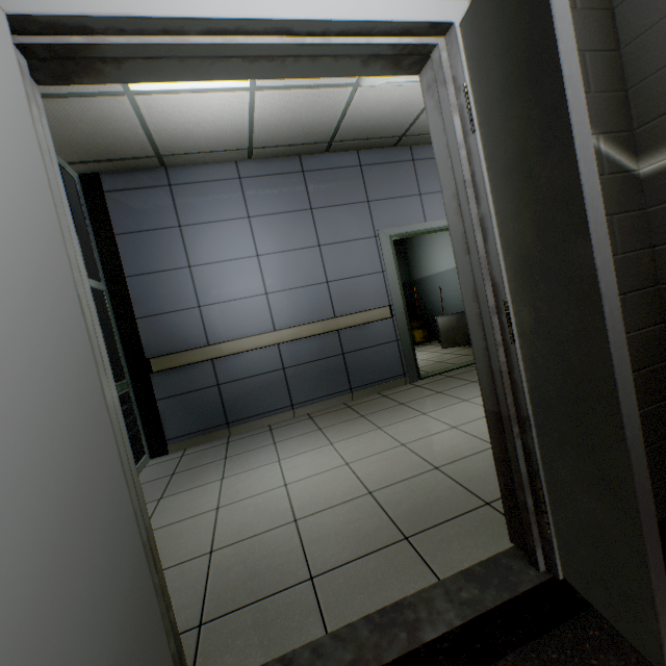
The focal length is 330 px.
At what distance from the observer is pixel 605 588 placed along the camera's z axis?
1074 mm

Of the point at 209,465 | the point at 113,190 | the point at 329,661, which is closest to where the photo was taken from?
the point at 329,661

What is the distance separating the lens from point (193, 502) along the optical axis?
258 centimetres

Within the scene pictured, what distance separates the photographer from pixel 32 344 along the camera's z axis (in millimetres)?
696

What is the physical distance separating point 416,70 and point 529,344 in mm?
1195

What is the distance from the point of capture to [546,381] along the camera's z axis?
1.13 metres

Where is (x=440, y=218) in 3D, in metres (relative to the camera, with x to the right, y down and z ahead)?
(1.57, -1.68, 4.87)

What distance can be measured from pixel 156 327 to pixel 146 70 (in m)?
3.25

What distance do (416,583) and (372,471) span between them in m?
1.03

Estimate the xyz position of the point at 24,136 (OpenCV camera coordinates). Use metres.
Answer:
(-0.73, -0.47, 0.79)

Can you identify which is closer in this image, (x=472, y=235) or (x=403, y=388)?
(x=472, y=235)

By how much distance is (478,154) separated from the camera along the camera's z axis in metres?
1.20

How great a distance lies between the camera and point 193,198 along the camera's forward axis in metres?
4.00

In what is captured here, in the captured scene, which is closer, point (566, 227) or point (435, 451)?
point (566, 227)

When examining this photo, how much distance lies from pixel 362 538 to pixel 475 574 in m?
0.57

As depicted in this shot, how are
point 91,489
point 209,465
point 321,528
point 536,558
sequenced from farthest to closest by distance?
point 209,465, point 321,528, point 536,558, point 91,489

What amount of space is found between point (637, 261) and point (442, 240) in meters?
6.13

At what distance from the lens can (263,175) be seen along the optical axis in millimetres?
4215

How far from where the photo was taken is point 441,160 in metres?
1.39

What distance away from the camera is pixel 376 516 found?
6.28 feet

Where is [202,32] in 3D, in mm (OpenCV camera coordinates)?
(-392, -902, 1000)

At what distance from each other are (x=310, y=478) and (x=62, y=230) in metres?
2.22
